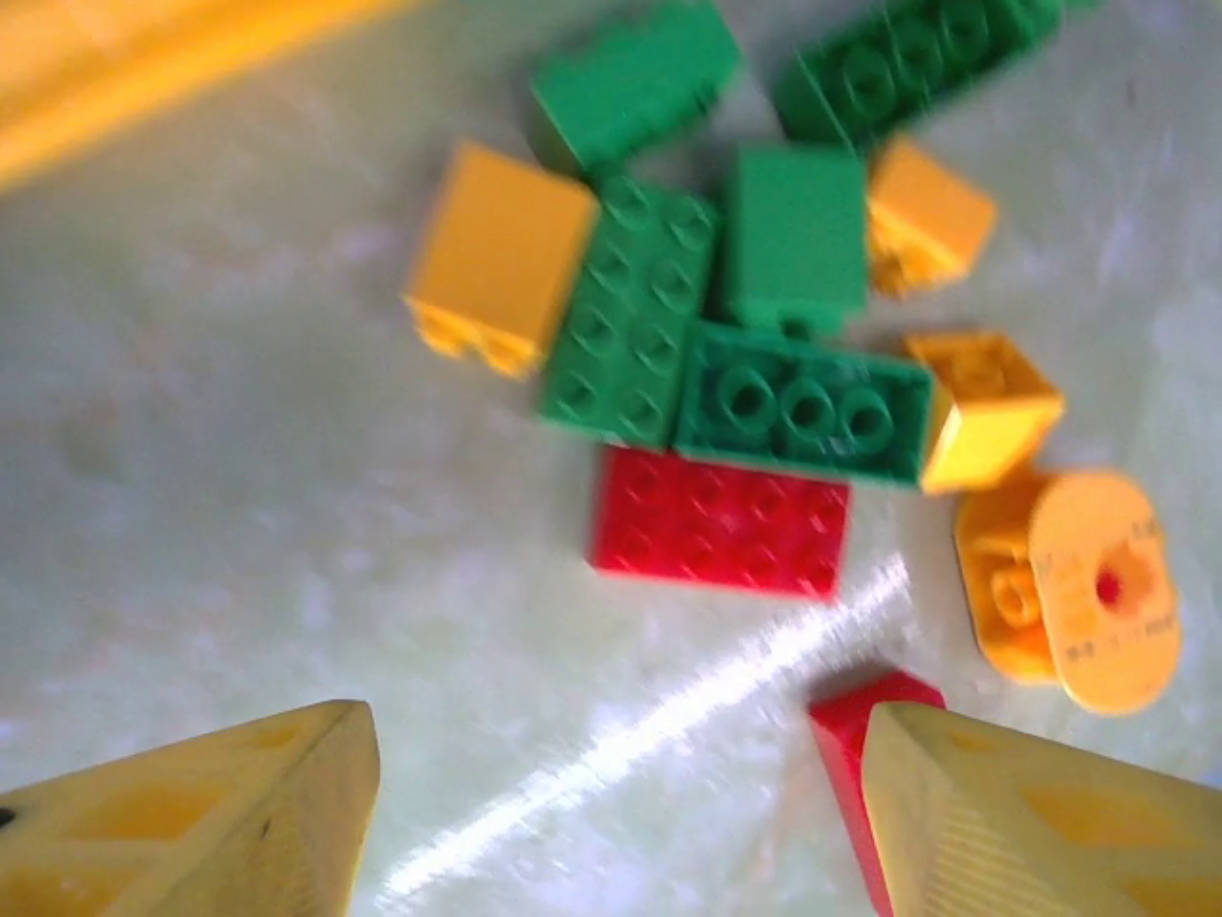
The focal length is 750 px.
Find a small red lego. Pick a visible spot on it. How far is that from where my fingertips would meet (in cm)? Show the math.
Where the fingertips would meet: pixel (619, 692), depth ≈ 9.5 cm
Small red lego: pixel (676, 516), depth ≈ 18.4 cm
Forward = object depth - fingertip depth = 18.4 - 9.5 = 8.9 cm
Right of the fingertips ≈ 1.5 cm
Down from the fingertips ≈ -1.5 cm
Straight-line distance = √(forward² + right² + down²) = √(8.9² + 1.5² + (-1.5)²) = 9.1 cm
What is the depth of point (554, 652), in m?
0.20
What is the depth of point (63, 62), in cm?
14.8
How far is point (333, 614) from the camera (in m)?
0.19
